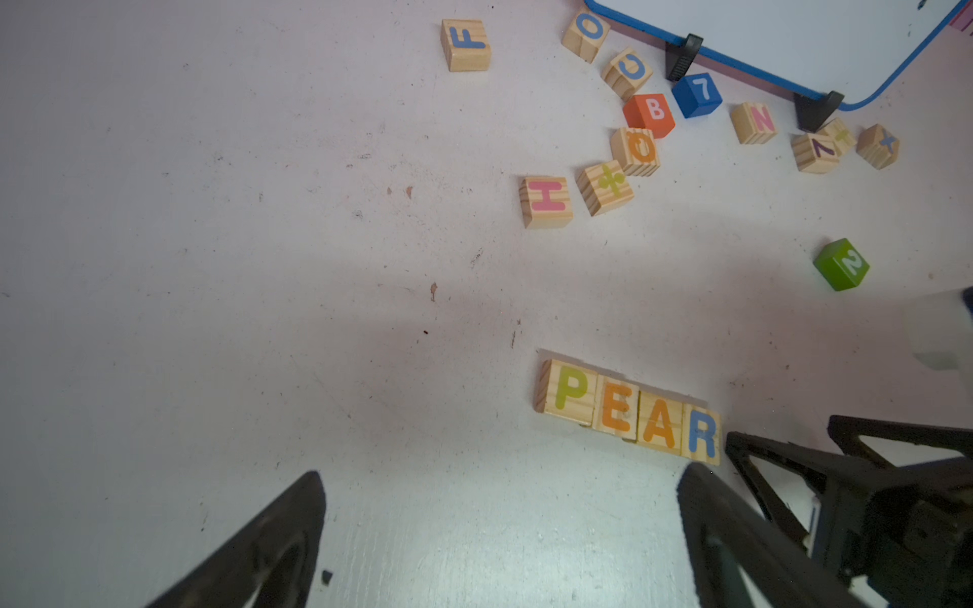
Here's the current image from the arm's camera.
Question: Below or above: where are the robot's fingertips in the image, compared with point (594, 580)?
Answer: above

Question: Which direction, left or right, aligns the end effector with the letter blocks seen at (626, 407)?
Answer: right

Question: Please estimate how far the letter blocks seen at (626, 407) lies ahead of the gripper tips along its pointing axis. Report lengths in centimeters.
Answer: 9.0

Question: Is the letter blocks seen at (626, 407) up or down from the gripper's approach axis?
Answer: down

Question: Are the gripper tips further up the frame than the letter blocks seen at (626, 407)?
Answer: no

